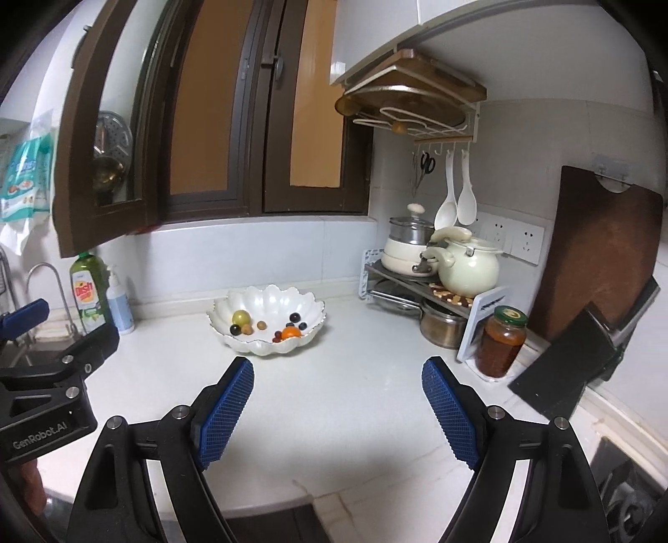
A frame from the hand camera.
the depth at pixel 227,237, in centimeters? 64.4 centimeters.
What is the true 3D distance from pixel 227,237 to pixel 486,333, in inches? Around 26.7 inches.
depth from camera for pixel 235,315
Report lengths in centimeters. The depth is 59.1 centimeters.
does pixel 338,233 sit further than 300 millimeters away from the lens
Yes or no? Yes.
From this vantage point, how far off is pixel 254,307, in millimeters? Somewhere near 675 millimeters.
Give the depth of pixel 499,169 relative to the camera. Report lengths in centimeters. Around 51.8 centimeters.
